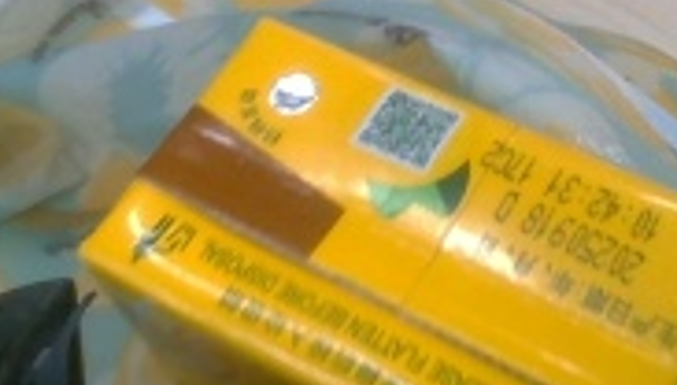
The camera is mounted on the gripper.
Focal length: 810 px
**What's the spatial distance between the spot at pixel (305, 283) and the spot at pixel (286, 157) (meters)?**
approx. 0.017 m

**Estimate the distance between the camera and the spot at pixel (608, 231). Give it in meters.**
approx. 0.089 m

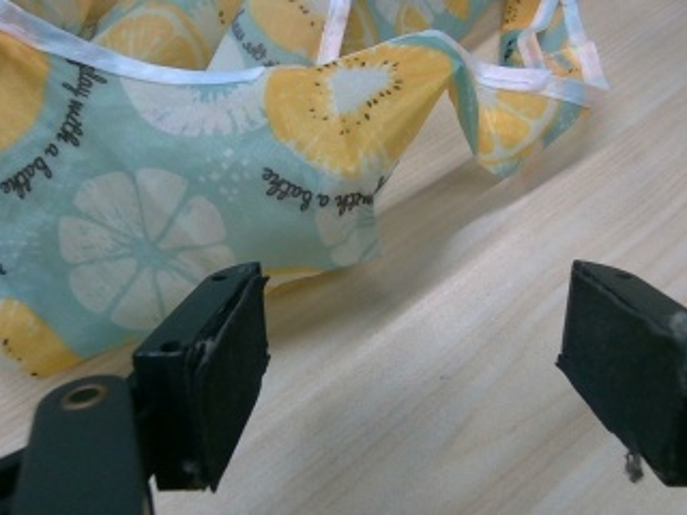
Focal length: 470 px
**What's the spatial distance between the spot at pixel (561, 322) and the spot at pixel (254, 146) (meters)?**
approx. 0.102 m

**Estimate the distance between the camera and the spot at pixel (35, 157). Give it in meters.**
approx. 0.116 m

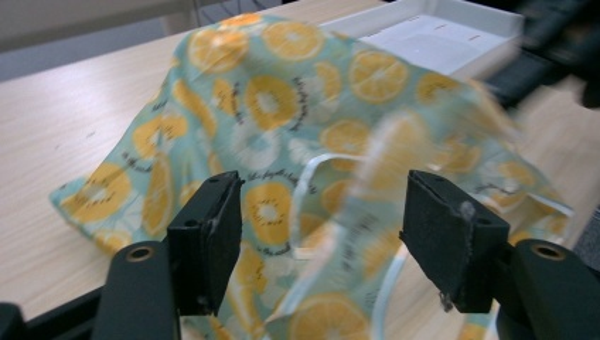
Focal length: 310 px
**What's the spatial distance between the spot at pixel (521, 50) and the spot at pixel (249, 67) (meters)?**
approx. 0.182 m

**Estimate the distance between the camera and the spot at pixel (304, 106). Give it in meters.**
approx. 0.233 m

